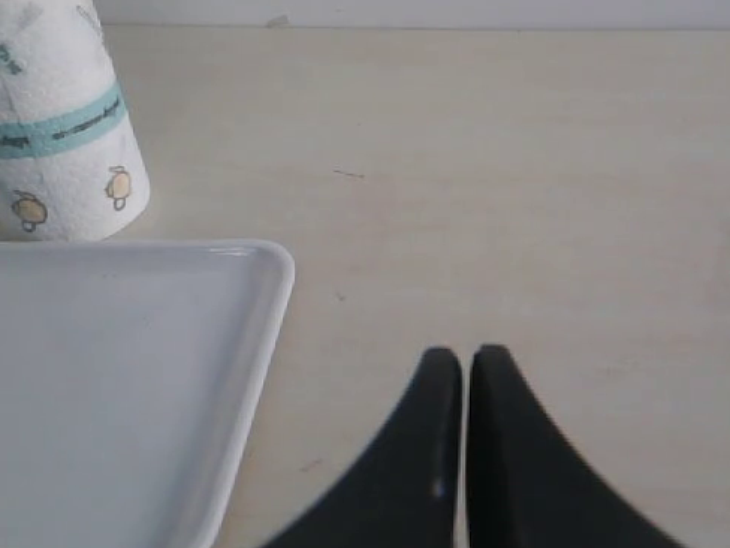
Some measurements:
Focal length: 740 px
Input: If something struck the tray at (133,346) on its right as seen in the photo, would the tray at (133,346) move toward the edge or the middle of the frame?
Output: the edge
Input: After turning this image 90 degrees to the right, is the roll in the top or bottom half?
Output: top
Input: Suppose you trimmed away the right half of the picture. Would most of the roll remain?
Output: yes
